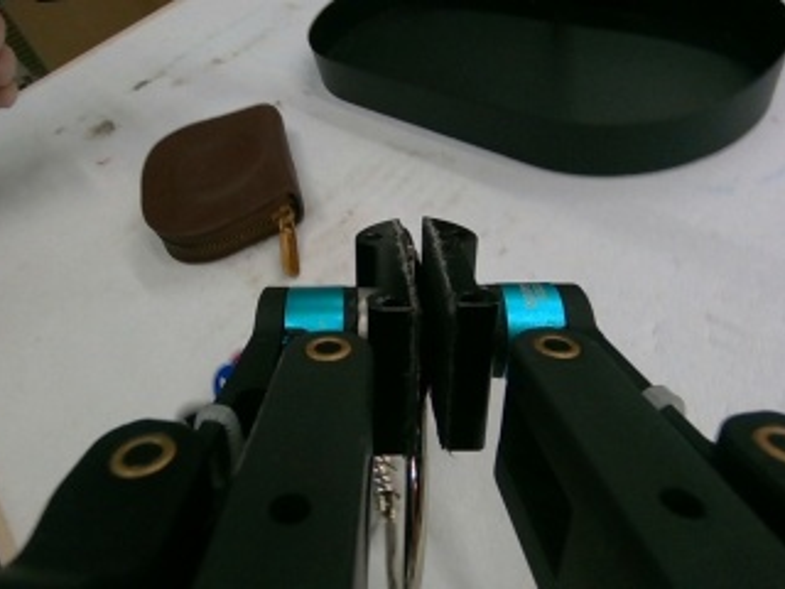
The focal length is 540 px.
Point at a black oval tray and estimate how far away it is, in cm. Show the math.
Location: (594, 87)
Edge pixels: (327, 87), (773, 87)
Size in the image = 773 - 327 = 446 px
Actual size ≈ 24.7 cm
Depth = focal length × actual size / size in the image = 540 × 24.7 / 446 = 29.9 cm
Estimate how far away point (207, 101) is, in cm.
41.6
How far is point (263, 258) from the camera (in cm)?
27.9
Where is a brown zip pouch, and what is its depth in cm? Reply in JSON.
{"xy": [222, 202], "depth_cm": 27.8}
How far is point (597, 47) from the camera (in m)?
0.326
